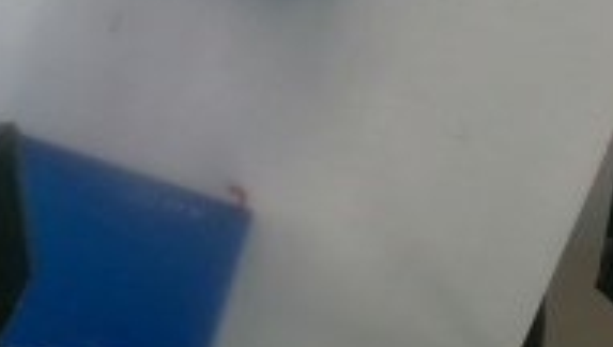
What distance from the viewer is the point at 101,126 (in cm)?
31.1

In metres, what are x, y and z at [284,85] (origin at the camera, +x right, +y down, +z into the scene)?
(-0.010, -0.039, 0.305)

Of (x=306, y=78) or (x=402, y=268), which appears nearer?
(x=306, y=78)

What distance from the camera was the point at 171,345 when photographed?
19.7 centimetres

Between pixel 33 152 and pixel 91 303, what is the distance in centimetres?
12.0

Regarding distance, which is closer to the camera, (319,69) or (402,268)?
(319,69)

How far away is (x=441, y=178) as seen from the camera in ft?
1.033

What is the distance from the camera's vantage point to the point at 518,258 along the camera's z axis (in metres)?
0.324

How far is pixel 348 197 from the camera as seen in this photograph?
318 millimetres

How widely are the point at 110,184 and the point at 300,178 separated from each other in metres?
0.084

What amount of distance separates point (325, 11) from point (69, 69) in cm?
11.8

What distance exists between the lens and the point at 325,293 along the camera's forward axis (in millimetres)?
330

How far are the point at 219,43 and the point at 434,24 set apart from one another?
93 mm

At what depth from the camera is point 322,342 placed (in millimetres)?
336

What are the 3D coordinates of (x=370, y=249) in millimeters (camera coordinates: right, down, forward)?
(28, 33, 324)

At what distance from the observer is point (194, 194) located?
0.314m

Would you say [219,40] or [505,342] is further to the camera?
[505,342]

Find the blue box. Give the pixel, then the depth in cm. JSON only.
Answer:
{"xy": [94, 255], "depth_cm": 22.9}
